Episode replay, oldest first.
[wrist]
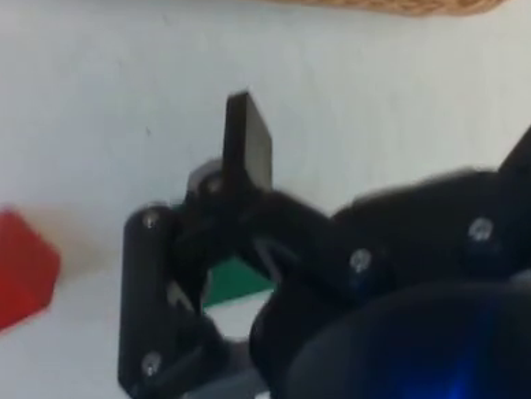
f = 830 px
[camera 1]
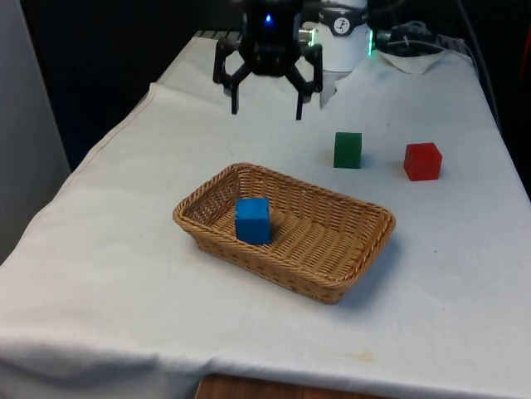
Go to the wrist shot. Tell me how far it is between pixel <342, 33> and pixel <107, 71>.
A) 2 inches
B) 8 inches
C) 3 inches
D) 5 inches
D
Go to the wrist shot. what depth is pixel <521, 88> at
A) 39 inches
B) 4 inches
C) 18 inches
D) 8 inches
C
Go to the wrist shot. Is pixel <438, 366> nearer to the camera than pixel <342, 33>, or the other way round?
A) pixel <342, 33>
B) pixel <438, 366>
B
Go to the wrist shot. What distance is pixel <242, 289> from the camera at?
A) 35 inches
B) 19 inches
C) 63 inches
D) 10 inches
B
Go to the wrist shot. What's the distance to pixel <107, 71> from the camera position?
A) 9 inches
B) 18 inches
B
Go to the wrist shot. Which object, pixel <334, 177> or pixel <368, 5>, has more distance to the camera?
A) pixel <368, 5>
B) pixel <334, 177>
B
